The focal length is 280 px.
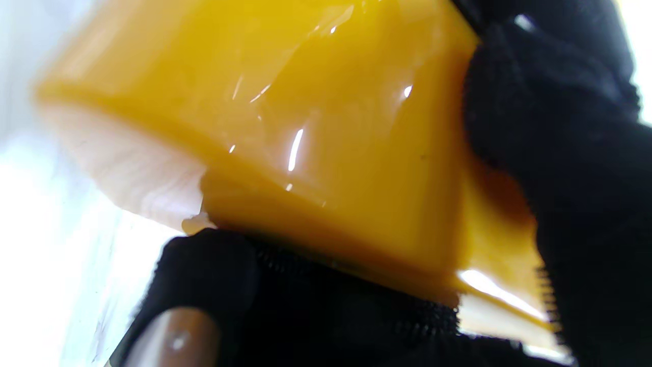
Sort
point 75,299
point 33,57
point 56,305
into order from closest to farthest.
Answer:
1. point 33,57
2. point 56,305
3. point 75,299

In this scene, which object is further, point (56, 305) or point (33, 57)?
point (56, 305)

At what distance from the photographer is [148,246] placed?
0.36 meters

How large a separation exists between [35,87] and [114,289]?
11.76 inches

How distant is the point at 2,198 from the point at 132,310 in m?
0.38

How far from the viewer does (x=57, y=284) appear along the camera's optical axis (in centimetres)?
22.8

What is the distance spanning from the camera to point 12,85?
0.12 meters

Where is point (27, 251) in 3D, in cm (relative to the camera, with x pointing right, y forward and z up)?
(-19.5, 17.9, -4.4)

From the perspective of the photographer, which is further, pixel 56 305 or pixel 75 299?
pixel 75 299

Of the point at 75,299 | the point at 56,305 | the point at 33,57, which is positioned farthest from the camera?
the point at 75,299

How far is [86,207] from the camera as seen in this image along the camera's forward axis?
0.21m

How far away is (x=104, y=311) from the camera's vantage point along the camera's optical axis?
1.140ft

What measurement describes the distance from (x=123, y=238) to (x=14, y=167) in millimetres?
167

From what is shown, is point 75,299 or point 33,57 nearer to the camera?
point 33,57

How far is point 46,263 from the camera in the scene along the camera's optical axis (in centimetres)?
20.2

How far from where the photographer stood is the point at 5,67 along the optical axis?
0.11 metres

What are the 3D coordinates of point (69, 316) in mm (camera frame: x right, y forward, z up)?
(-257, 275, -132)

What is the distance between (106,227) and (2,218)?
0.335 feet

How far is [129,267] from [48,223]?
0.612 ft

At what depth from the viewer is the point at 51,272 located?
21.2cm

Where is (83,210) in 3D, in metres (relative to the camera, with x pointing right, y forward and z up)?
(-0.182, 0.207, -0.020)

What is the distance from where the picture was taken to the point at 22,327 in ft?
0.71
